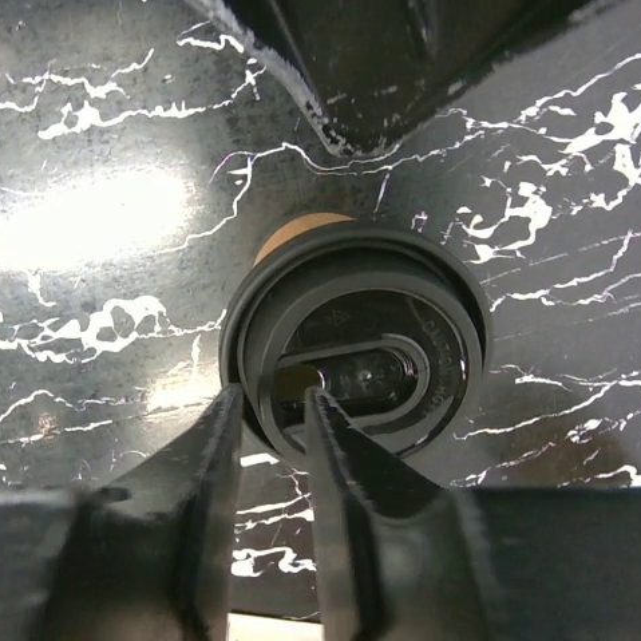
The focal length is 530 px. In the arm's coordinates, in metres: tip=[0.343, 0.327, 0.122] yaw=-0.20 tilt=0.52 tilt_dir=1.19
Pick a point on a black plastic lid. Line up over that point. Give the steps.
Black plastic lid: at (361, 349)
Going straight down, the gripper lands at: (272, 389)
Error right in the picture ≈ 0.028 m
Error up in the picture ≈ 0.009 m
Picture right, in the arm's axes = (cos(yaw), sin(yaw)) = (cos(-0.20), sin(-0.20)) = (0.980, -0.199)
Picture up, in the arm's axes = (-sin(yaw), cos(yaw)) = (0.199, 0.980)
Move = error right × picture right + error up × picture up = 0.028 × (0.980, -0.199) + 0.009 × (0.199, 0.980) = (0.029, 0.003) m
Goal = tip + move = (0.343, 0.327) + (0.029, 0.003) = (0.372, 0.330) m
Length of the move = √(0.029² + 0.003²) = 0.029 m
Lined up already (within 0.02 m)? 0.029 ≥ 0.02, so no
